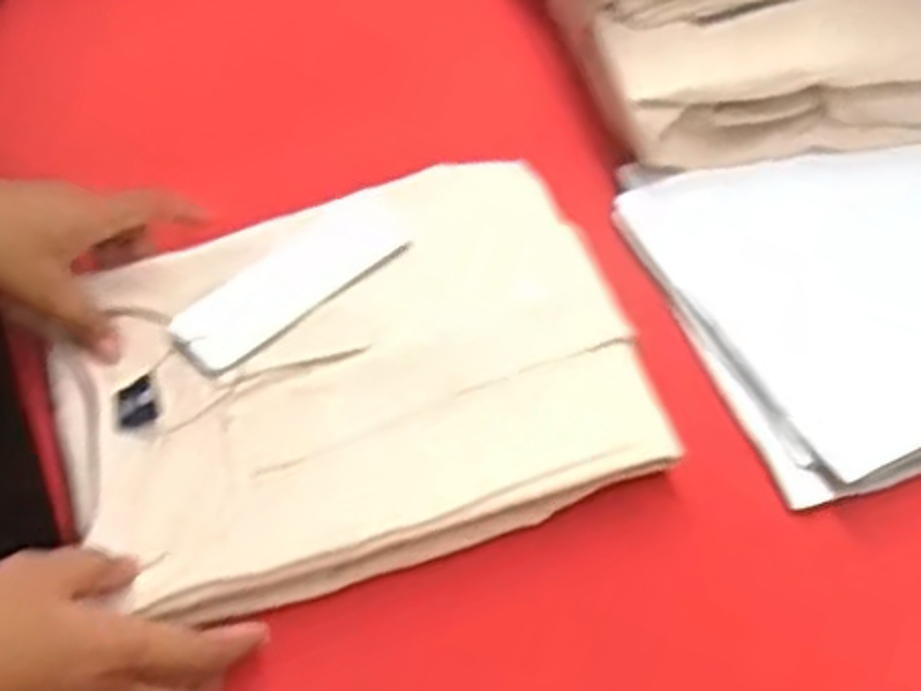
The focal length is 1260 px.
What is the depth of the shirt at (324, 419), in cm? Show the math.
Opposite edges: (69, 484), (620, 309)
True size ≈ 27.9 cm
Apparent size = sqrt((620 - 69)^2 + (484 - 309)^2) = 578 px
Distance from the camera = focal length * true size / apparent size = 1260 * 27.9 / 578 = 60.8 cm
